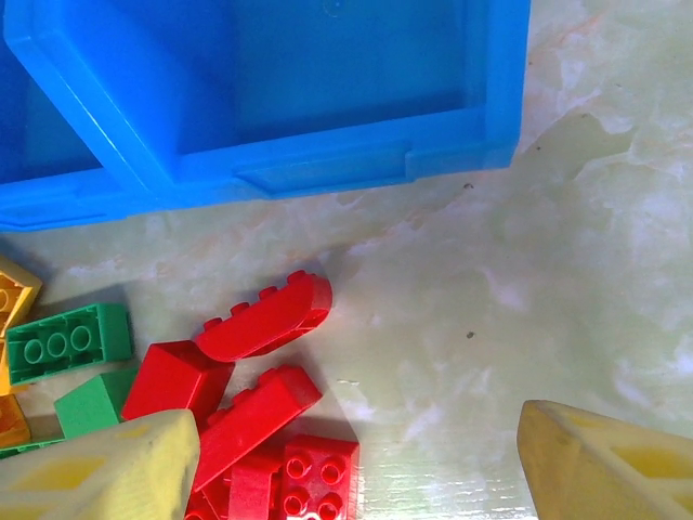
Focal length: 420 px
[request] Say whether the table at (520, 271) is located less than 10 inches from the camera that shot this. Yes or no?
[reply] Yes.
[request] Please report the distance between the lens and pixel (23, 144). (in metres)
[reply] Somewhere near 0.267 metres.
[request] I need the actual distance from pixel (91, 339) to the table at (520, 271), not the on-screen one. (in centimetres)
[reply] Around 22.1 centimetres.
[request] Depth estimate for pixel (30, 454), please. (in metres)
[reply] I'd estimate 0.071 metres.
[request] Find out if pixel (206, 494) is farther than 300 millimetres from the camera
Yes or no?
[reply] No.
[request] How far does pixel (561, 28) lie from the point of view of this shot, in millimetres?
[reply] About 205 millimetres from the camera.
